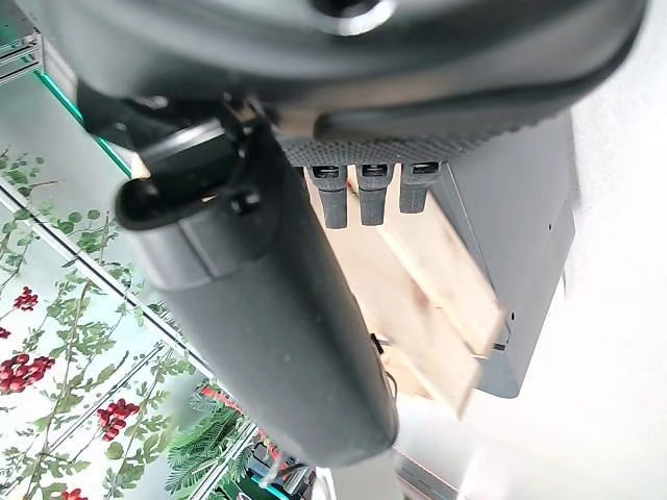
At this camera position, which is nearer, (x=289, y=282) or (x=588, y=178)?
(x=289, y=282)

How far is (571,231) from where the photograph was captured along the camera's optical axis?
65.8 centimetres

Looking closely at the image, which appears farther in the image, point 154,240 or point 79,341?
point 79,341

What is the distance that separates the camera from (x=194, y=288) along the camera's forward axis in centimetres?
5.8

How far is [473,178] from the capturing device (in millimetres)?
365

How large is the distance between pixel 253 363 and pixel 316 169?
3.01 inches

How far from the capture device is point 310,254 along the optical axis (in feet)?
0.223

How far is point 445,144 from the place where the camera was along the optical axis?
2.81 inches

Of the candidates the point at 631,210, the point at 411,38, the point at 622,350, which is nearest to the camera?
the point at 411,38

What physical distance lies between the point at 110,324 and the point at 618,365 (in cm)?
158.0

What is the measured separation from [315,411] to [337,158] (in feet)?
0.220

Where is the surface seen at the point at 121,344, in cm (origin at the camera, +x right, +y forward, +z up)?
(-76.2, 113.1, -30.0)

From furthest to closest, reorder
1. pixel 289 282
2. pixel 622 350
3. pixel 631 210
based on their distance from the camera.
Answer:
pixel 622 350, pixel 631 210, pixel 289 282

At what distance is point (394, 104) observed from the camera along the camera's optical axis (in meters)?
0.056

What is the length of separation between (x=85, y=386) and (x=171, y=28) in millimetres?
1369

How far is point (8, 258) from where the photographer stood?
3.025ft

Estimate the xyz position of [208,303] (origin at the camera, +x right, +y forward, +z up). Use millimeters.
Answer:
(-24, 60, -8)

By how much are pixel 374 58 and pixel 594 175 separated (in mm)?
701

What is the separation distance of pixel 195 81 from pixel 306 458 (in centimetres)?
9.9

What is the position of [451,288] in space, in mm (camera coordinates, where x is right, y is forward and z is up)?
(122, 322, -28)

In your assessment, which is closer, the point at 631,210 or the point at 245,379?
the point at 245,379

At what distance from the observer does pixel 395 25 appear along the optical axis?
0.043m

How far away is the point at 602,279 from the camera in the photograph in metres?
0.698
